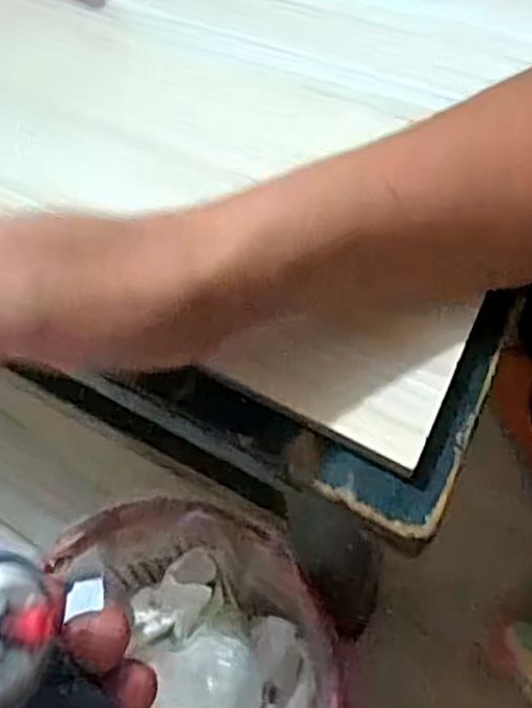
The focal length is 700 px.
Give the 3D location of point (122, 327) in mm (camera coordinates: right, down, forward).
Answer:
(-37, -8, 179)

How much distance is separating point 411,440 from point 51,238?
13.3cm

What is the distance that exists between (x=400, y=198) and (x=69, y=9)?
24.2 cm

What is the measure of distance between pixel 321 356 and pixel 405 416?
0.115 feet

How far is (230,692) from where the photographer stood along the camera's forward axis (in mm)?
525

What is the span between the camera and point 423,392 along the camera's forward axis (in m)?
0.246

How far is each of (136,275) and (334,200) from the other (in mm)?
64

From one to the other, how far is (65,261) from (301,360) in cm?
10.3

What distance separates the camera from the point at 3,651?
0.498 feet

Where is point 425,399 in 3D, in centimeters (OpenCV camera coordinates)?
(5.4, 1.3, 24.4)

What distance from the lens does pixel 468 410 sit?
25.6 cm

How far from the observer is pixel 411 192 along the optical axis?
0.697 ft

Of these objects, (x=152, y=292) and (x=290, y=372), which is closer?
(x=152, y=292)

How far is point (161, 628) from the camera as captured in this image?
1.966 feet

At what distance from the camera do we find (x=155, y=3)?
1.130 ft

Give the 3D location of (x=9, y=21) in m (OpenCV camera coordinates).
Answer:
(-0.137, -0.178, 0.343)

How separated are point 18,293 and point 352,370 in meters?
0.125

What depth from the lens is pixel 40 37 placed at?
0.337 m

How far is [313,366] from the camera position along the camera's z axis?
25.1 centimetres
